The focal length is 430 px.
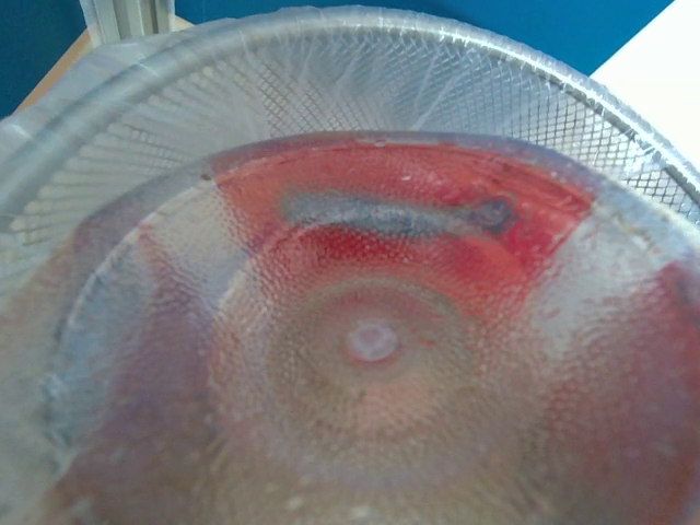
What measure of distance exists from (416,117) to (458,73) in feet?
0.073

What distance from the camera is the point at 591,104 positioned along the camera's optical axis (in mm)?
162

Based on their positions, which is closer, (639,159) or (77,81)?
(77,81)

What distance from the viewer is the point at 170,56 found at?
103 mm

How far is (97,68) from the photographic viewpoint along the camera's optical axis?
9.9 cm

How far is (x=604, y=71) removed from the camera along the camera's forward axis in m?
0.240

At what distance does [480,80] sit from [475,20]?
10.3 centimetres

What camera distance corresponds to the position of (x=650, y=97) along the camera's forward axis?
0.246m

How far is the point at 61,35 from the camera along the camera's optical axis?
0.838 feet

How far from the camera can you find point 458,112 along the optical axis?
0.172 meters

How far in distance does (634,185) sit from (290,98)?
0.464 feet

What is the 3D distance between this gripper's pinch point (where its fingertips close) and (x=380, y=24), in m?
0.118

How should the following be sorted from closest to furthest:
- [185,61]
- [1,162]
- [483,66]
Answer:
[1,162]
[185,61]
[483,66]

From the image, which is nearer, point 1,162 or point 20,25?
point 1,162

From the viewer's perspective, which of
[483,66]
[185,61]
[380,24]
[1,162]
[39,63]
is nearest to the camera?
[1,162]

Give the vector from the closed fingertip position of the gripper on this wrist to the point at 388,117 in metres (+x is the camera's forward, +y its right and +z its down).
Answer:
(0.074, 0.013, -0.091)

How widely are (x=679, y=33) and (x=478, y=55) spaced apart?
138 millimetres

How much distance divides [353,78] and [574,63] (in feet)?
0.538

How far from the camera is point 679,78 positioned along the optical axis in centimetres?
23.2

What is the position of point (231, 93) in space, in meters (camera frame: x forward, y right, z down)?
(0.119, -0.033, -0.047)

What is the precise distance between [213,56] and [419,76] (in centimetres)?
7.9

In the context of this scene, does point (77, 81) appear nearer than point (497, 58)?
Yes

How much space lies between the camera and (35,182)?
82 millimetres

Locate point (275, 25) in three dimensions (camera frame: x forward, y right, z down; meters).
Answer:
(0.118, -0.021, -0.066)

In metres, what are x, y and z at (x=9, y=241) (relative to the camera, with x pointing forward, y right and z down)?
(0.079, -0.064, -0.004)

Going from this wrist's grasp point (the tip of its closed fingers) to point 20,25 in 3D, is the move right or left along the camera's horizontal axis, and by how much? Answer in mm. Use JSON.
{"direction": "left", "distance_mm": 171}
